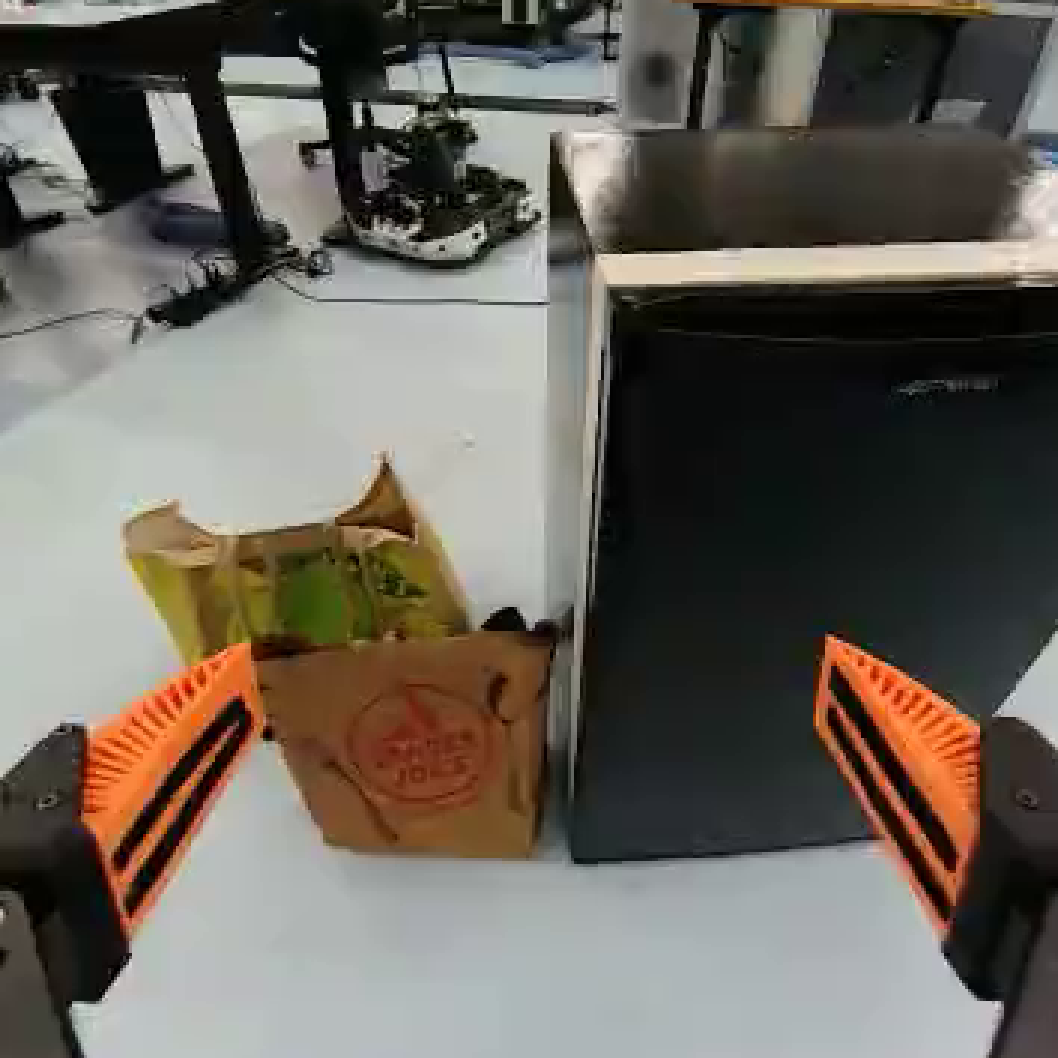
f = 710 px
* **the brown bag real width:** 32.1 cm
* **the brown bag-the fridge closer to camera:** the fridge
